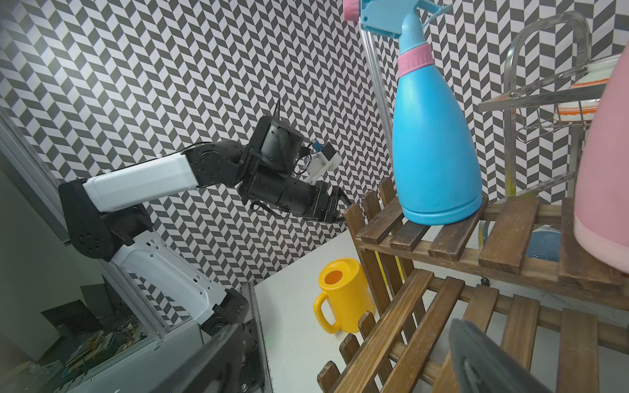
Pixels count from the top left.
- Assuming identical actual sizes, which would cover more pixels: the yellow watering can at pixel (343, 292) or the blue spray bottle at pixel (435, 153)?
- the blue spray bottle
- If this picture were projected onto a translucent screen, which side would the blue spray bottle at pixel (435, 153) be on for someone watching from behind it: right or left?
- left
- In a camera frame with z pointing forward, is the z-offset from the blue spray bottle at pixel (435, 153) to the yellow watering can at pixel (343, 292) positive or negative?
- positive
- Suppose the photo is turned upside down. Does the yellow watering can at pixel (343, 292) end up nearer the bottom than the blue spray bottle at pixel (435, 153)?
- no
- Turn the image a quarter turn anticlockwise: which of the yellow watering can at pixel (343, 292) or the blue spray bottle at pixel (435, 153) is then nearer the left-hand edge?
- the blue spray bottle
